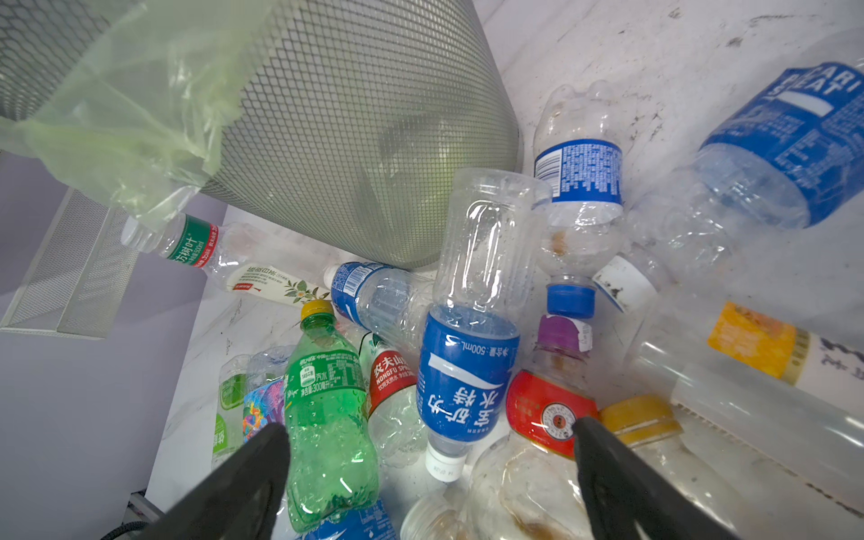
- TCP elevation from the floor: 165 mm
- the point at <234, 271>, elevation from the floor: 126 mm
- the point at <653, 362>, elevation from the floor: 47 mm
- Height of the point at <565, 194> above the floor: 51 mm
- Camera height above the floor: 252 mm
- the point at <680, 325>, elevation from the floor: 50 mm
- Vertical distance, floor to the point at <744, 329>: 53 mm
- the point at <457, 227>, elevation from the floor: 91 mm
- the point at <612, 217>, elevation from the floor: 37 mm
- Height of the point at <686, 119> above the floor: 0 mm
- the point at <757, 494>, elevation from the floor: 0 mm
